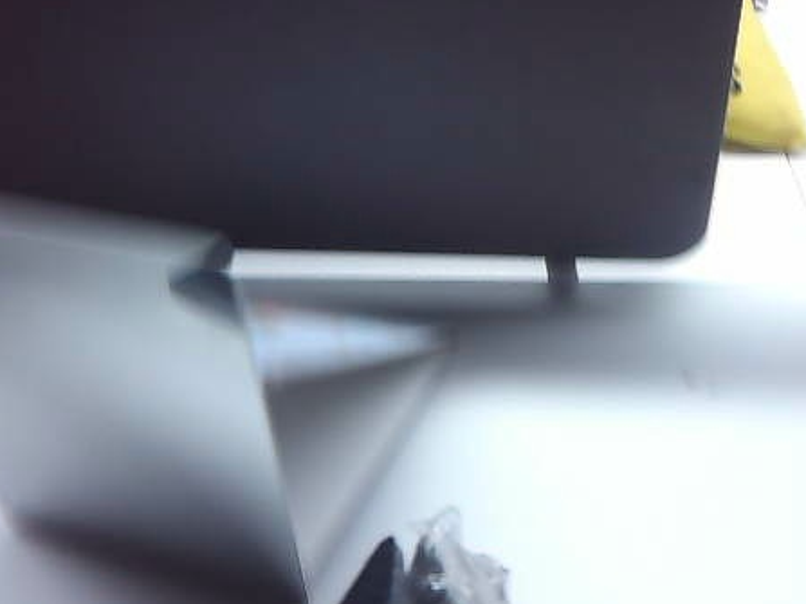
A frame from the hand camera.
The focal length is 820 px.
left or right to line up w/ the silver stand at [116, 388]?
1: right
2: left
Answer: 2
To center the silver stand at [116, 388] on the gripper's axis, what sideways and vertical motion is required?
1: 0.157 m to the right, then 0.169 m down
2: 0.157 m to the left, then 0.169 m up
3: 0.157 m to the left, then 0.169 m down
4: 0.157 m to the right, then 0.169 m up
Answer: 3
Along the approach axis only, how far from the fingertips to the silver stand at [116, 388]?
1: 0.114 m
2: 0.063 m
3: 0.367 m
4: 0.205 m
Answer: 4
